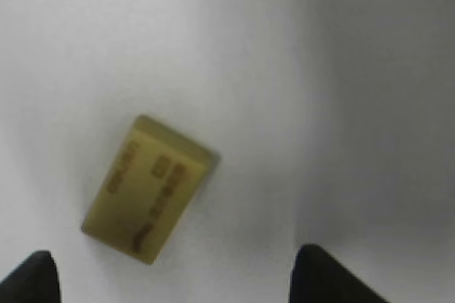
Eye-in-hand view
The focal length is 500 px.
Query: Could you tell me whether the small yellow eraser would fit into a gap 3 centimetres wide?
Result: Yes
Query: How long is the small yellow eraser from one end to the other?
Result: Maybe 3.3 centimetres.
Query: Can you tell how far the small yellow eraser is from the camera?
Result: Its depth is about 11.8 centimetres.
